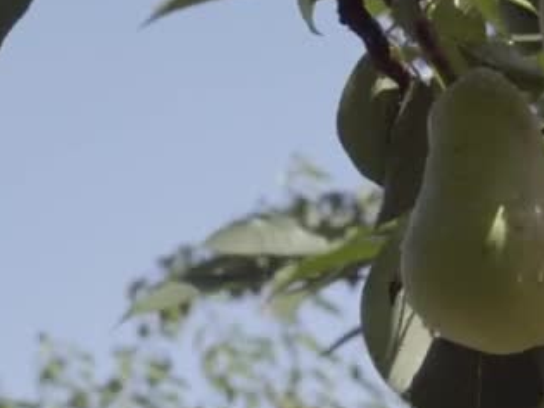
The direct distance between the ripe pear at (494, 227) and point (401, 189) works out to 12.4 cm.
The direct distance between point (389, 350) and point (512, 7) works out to 13.5 cm.
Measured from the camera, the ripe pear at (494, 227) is 86.2 cm away.
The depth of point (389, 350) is 100.7 cm.
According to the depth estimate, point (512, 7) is 101.3 cm from the camera.
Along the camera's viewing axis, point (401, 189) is 98.2 cm out.
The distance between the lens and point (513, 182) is 89.1 cm.
